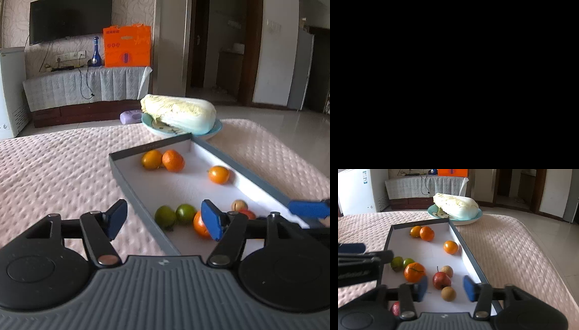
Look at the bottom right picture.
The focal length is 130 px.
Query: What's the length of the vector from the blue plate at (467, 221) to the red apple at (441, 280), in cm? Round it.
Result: ~25 cm
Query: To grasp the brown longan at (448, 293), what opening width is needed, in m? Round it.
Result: ~0.02 m
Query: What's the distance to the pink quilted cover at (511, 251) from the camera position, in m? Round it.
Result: ~0.31 m
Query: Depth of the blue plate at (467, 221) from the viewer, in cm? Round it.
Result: ~40 cm
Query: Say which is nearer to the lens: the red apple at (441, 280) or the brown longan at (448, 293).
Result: the brown longan
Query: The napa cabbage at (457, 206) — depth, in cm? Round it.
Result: ~40 cm
